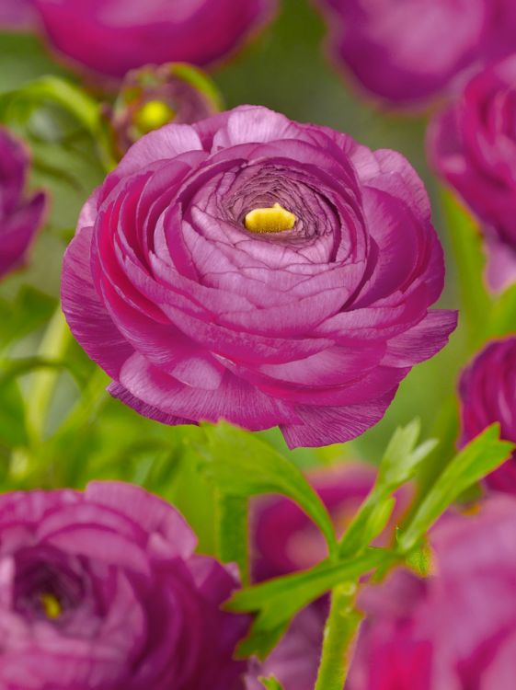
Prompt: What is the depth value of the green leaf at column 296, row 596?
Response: 32.1 cm.

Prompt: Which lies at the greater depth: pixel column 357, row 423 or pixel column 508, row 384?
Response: Pixel column 508, row 384.

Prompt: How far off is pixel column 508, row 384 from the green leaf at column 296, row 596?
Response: 6.9 cm.

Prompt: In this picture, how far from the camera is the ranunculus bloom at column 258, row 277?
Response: 28.7 cm.

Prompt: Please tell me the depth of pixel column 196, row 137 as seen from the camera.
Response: 30.5 cm.

